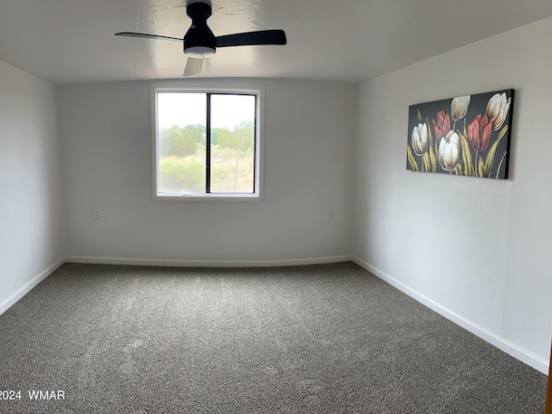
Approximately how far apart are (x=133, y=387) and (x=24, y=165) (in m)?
2.69

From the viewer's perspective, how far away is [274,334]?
3172 millimetres

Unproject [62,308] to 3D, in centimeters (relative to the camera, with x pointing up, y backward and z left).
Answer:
(-88, -363, 185)

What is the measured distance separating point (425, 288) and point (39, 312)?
11.1 ft

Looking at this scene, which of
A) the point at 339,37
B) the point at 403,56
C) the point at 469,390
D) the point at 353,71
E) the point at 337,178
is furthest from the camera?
the point at 337,178

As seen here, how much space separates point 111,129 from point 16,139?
1127 mm

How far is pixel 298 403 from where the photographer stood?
2.30 metres

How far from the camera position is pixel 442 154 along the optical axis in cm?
350

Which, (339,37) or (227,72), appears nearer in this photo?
(339,37)

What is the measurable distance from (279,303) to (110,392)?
1.77m

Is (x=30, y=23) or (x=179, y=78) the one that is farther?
(x=179, y=78)

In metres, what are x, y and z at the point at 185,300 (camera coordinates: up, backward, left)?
(-0.87, -3.88, 0.85)

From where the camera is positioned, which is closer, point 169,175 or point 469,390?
point 469,390

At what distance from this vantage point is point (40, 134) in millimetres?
4378

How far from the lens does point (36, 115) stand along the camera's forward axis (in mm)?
4288

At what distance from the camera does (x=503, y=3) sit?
2.31m

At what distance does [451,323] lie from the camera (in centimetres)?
338

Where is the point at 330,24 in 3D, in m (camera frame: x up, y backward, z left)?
(1.21, -2.76, -0.36)

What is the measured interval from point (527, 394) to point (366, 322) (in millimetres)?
1233

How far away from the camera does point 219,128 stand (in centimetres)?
497

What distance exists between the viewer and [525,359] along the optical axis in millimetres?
2762

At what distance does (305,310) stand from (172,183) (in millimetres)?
2342

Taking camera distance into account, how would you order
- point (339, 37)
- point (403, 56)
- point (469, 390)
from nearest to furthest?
point (469, 390)
point (339, 37)
point (403, 56)
